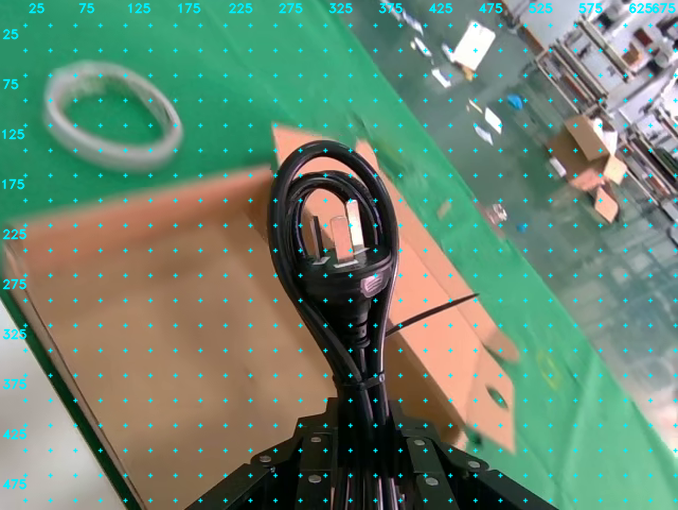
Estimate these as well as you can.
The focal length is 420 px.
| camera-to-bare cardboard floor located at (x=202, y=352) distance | 0.27 m. |
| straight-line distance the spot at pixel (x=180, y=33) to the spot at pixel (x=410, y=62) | 3.15 m. |
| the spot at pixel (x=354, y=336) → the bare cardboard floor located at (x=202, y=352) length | 0.17 m. |
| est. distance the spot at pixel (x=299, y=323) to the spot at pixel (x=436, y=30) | 4.47 m. |
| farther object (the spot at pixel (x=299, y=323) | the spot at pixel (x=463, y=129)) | The spot at pixel (x=463, y=129). |
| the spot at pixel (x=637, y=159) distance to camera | 5.60 m. |
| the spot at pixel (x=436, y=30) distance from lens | 4.05 m. |
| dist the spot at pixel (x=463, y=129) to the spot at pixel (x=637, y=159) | 3.95 m. |
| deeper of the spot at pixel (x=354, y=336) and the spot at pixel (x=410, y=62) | The spot at pixel (x=410, y=62). |
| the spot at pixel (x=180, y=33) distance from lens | 0.42 m. |
